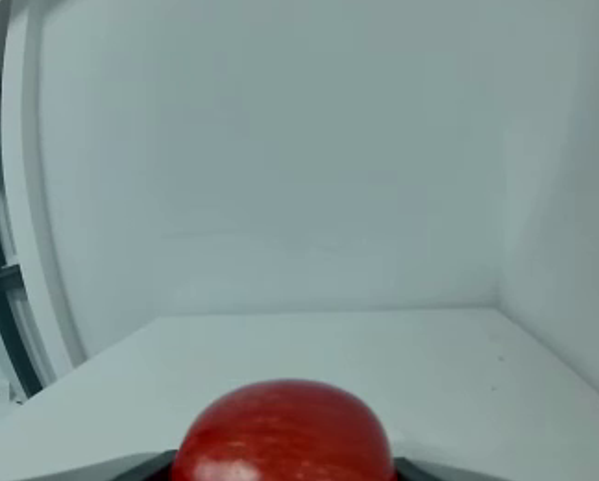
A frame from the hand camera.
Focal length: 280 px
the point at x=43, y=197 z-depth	54 centimetres
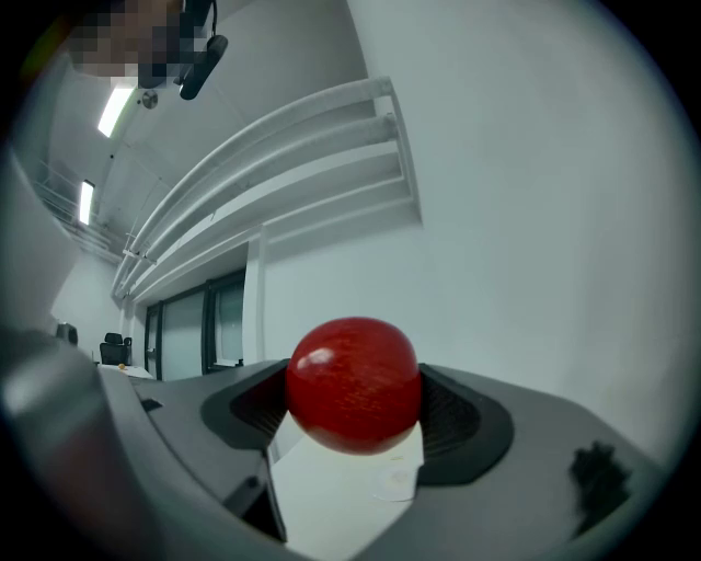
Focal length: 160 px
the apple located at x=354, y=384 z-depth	6 centimetres
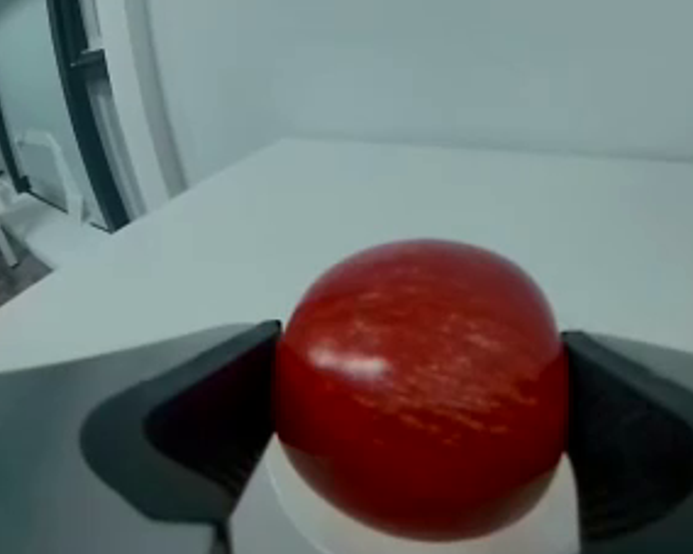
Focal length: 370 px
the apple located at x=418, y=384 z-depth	9 centimetres
